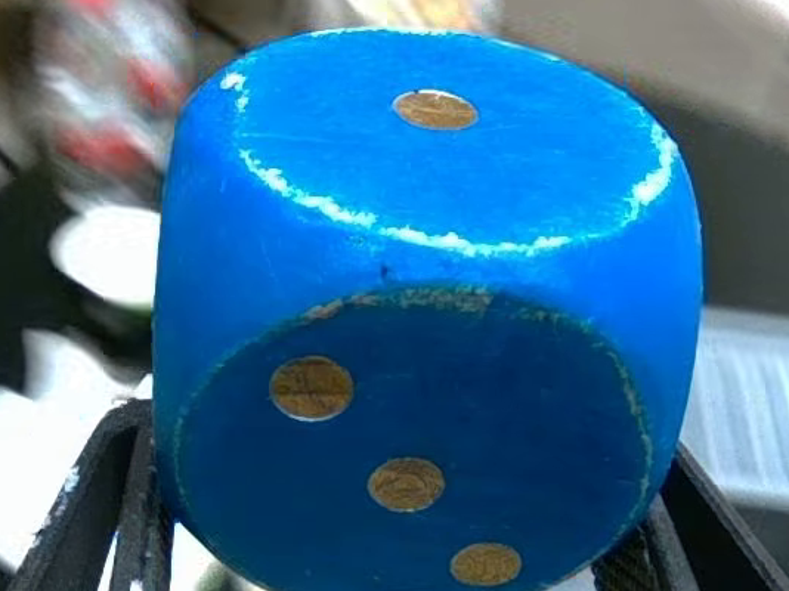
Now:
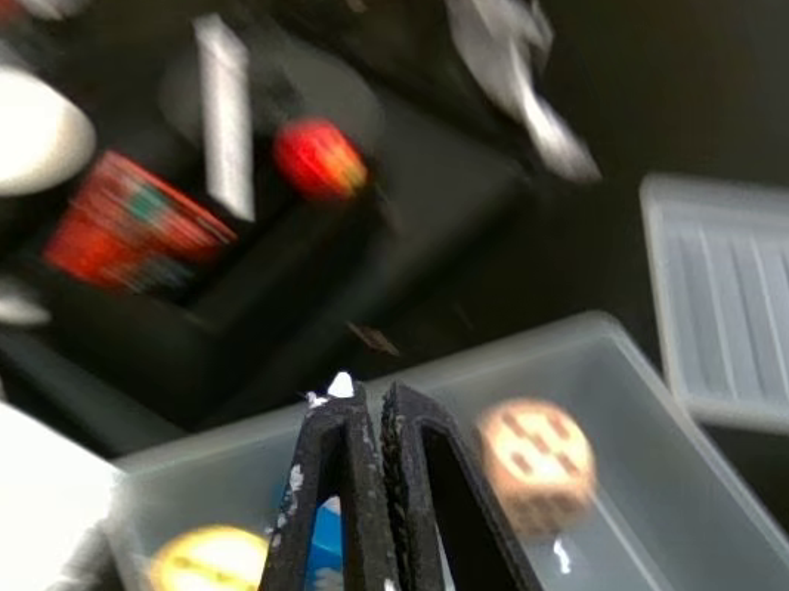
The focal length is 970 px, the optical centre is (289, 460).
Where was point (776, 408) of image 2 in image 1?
[752, 485]
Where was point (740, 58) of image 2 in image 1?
[732, 207]
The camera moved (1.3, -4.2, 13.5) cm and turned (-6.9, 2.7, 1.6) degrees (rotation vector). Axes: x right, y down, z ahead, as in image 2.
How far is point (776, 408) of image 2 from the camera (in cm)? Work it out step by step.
In image 1: (752, 485)
Lens distortion: small
Corrected for the turn = (752, 485) rotated by (6.9, -2.7, -1.6) degrees = (698, 356)
Shift in x = 698 - 776 = -78 px
Pixels from centre = 698 - 289 = 409 px
Depth = (focal length · move right - pixels from centre · move ahead) / shift = (970 · 1.3 - 409 · 13.5) / (-78) = (1261 - 5521.5) / (-78) = -4260.5 / (-78) = 54.6 cm
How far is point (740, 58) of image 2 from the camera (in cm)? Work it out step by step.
In image 1: (732, 207)
Lens distortion: small
Corrected for the turn = (732, 207) rotated by (6.9, -2.7, -1.6) degrees = (685, 72)
Shift in x = 685 - 740 = -55 px
Pixels from centre = 685 - 289 = 396 px
Depth = (focal length · move right - pixels from centre · move ahead) / shift = (970 · 1.3 - 396 · 13.5) / (-55) = (1261 - 5346) / (-55) = -4085 / (-55) = 74.3 cm
